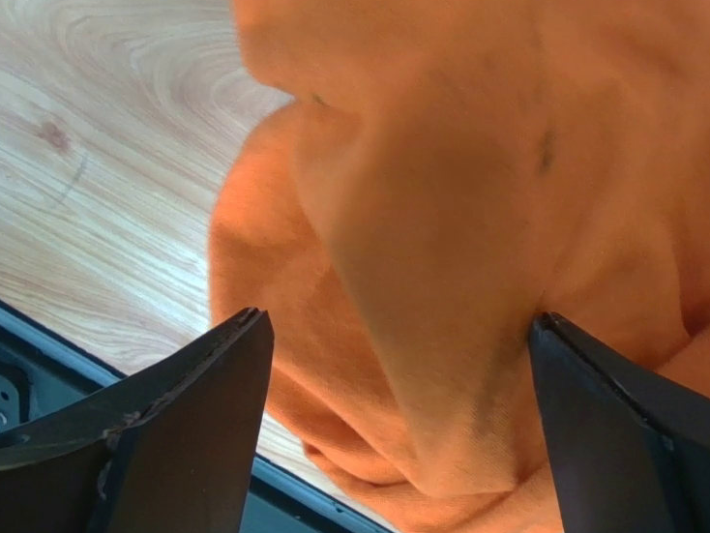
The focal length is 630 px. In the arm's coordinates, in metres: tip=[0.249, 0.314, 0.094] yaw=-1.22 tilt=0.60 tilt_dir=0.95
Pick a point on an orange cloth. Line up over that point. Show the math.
Orange cloth: at (654, 155)
Spot straight below the gripper: (396, 318)
Gap right in the image ≈ 0.053 m
Gap up in the image ≈ 0.037 m
Image right, in the arm's axes = (cos(yaw), sin(yaw)) = (cos(-1.22), sin(-1.22)) = (0.344, -0.939)
Image up, in the arm's axes = (-sin(yaw), cos(yaw)) = (0.939, 0.344)
Move = gap right · image right + gap up · image up = 0.053 · (0.344, -0.939) + 0.037 · (0.939, 0.344) = (0.053, -0.037) m
Target = tip + move = (0.249, 0.314) + (0.053, -0.037) = (0.302, 0.277) m
Distance to move = √(0.053² + (-0.037)²) = 0.065 m
Lined up before moving (within 0.02 m)? 0.065 ≥ 0.02, so no
